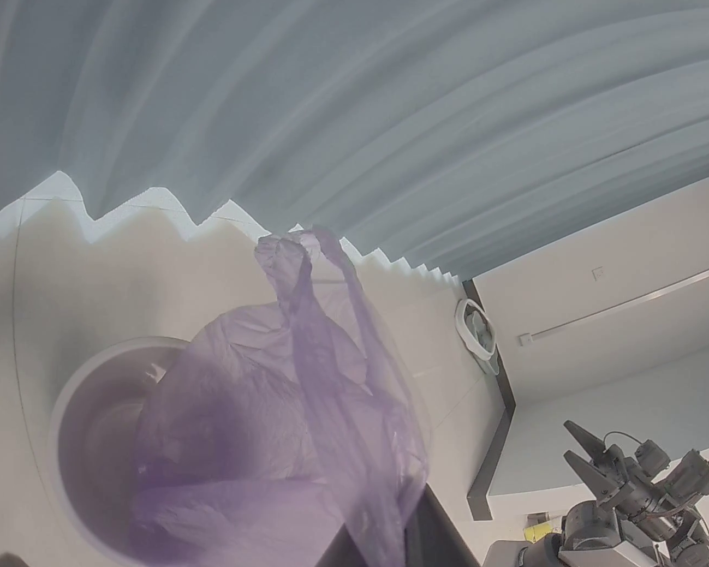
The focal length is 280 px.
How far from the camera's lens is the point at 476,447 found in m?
1.185

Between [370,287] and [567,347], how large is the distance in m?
1.585

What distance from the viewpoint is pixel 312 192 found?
2.011 ft

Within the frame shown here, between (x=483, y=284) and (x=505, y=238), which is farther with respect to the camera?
(x=483, y=284)

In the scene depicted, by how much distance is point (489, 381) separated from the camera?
169.8 centimetres

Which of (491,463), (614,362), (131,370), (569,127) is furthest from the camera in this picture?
(614,362)

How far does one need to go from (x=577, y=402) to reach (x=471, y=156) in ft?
5.939

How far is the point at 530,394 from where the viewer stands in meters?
1.733

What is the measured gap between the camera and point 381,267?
1109mm

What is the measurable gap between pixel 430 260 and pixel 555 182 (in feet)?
2.193

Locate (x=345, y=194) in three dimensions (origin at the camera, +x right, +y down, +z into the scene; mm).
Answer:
(-23, -213, 675)

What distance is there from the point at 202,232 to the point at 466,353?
1456mm

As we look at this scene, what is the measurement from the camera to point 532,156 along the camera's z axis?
0.690m

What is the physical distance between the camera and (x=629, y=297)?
1.357 metres

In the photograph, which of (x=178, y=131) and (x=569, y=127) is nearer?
(x=178, y=131)

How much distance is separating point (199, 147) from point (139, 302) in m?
0.275

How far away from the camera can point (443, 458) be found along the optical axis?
920mm

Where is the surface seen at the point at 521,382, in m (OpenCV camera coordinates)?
(1.227, 0.698, 1.768)

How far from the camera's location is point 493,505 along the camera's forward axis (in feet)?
2.840

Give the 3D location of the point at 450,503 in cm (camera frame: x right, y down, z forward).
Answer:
(35.2, 83.2, 83.1)

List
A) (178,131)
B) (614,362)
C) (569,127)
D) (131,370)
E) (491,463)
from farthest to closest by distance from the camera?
(614,362) → (491,463) → (569,127) → (178,131) → (131,370)

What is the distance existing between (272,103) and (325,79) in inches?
3.25

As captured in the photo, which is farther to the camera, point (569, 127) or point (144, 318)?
point (569, 127)
